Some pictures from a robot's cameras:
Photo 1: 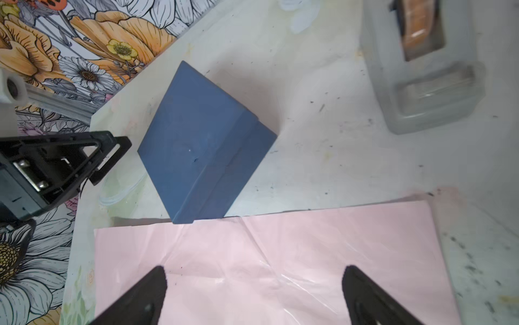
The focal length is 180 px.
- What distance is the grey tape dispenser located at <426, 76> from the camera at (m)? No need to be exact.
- 0.13 m
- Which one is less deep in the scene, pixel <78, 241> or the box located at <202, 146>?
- The box located at <202, 146>
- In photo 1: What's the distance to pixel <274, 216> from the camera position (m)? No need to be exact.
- 0.21 m
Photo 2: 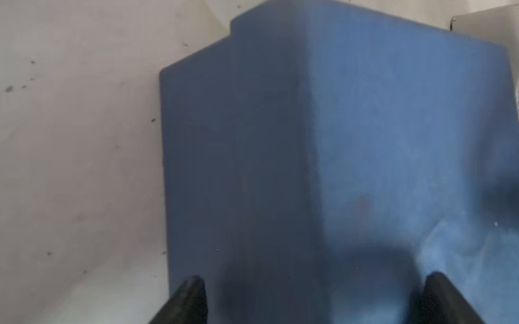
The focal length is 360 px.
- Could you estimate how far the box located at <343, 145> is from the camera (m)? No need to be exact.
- 0.08 m
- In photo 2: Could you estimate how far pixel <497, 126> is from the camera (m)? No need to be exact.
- 0.13 m
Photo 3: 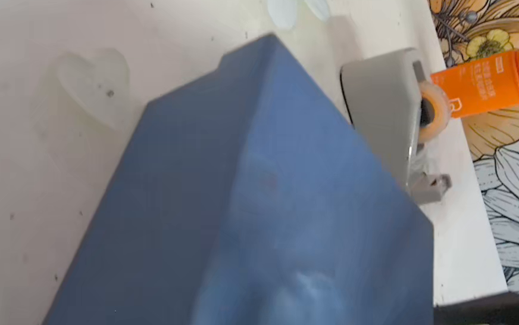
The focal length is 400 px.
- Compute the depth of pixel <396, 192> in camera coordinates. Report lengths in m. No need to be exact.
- 0.18 m
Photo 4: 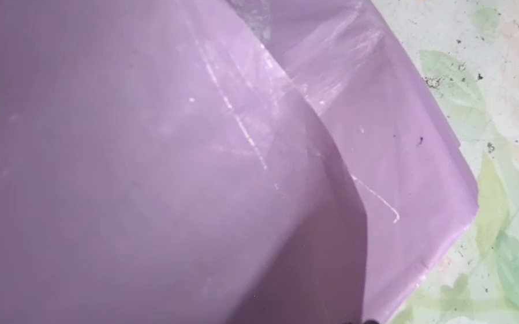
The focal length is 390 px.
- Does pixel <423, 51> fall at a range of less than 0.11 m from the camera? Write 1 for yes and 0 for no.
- 0
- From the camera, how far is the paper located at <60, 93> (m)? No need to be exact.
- 0.09 m
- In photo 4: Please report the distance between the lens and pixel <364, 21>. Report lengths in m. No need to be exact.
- 0.12 m
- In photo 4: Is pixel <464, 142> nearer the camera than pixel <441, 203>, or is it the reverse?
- Pixel <441, 203>
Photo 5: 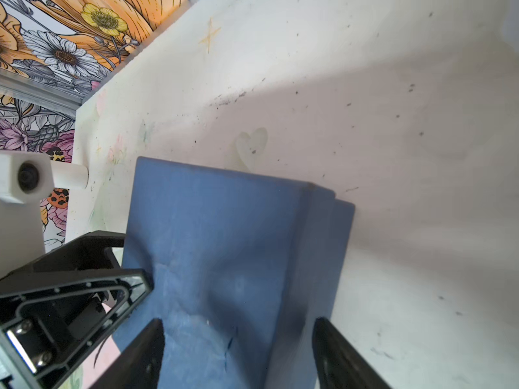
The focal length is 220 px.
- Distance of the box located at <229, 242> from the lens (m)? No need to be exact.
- 0.09 m
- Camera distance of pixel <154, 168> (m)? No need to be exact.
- 0.13 m
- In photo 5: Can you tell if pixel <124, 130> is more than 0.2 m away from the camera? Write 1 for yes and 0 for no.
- 1
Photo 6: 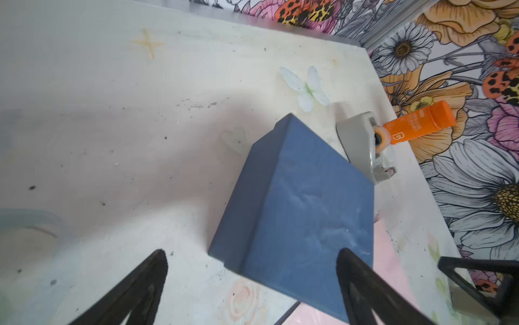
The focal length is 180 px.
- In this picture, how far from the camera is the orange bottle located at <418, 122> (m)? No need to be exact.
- 0.38 m
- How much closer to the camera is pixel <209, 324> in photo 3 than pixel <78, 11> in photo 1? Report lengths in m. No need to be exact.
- 0.28 m
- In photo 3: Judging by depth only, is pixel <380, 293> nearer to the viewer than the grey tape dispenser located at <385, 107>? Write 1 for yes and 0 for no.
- 1
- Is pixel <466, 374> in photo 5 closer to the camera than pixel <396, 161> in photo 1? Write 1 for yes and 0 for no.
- 1
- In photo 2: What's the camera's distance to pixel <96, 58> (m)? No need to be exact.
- 0.12 m
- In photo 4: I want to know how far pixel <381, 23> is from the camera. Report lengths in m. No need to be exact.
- 0.12 m
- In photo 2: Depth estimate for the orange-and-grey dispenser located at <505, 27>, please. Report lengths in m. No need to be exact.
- 0.24 m
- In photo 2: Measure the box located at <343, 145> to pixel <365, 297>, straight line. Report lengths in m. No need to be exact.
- 0.03 m
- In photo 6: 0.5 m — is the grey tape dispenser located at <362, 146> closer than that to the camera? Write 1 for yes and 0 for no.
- 1
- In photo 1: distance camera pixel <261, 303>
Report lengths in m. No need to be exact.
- 0.20 m
